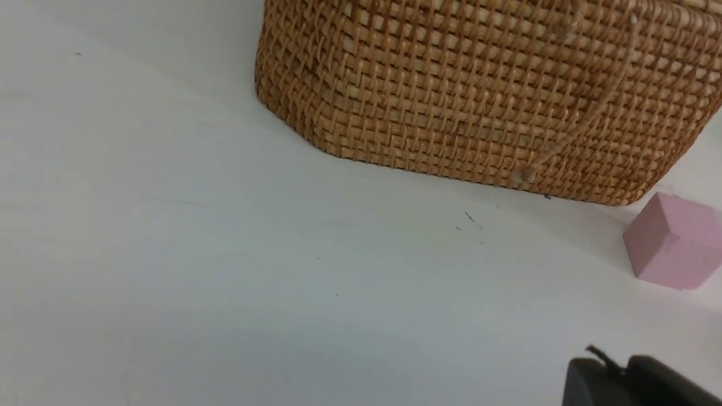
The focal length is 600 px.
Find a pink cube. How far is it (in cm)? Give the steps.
Pixel: (678, 246)
Edges: (665, 285), (689, 200)
Apparent size = √((689 − 665)² + (285 − 200)²) = 88 px
Real size ≈ 4.8 cm
Depth = focal length × real size ÷ apparent size = 600 × 4.8 ÷ 88 = 32.7 cm
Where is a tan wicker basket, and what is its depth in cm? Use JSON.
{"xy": [538, 95], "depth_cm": 30.3}
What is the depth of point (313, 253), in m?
0.272
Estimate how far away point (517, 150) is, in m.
0.328
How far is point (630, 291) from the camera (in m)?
0.320
